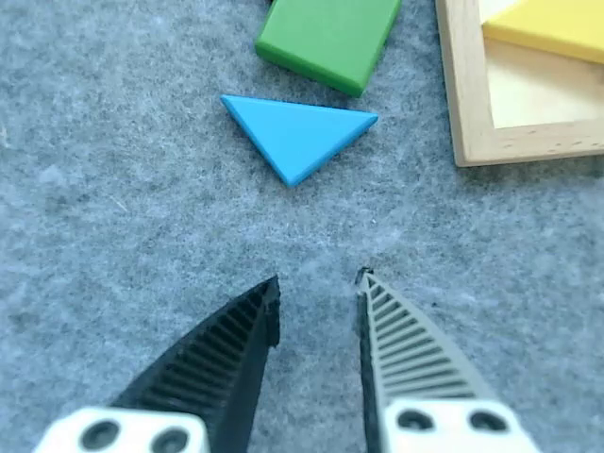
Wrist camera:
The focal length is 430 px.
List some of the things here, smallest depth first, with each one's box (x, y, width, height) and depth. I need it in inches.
- green block: [256, 0, 144, 96], 4.8 in
- yellow block: [483, 0, 121, 64], 4.8 in
- blue triangle block: [221, 95, 157, 91], 4.8 in
- wooden tray: [436, 0, 168, 166], 4.8 in

